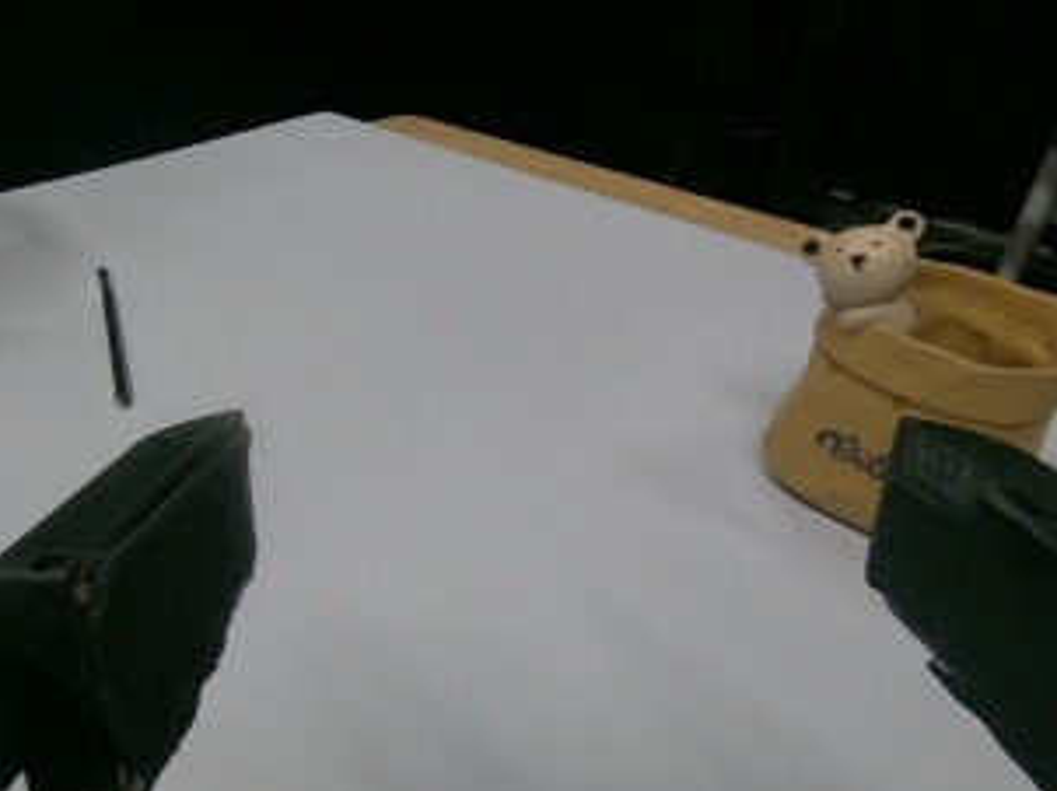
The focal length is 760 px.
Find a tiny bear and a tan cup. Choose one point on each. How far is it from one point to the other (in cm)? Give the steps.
Tiny bear: at (866, 257), depth ≈ 22.8 cm
Tan cup: at (1002, 393), depth ≈ 22.1 cm
Offset across the image ≈ 5.5 cm
Depth offset = 22.8 - 22.1 = 0.7 cm
Total distance = √(offset across the image² + depth offset²) = √(5.5² + 0.7²) = 5.5 cm
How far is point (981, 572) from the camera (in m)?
0.072
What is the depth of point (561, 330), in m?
0.387
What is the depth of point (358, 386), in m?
0.349
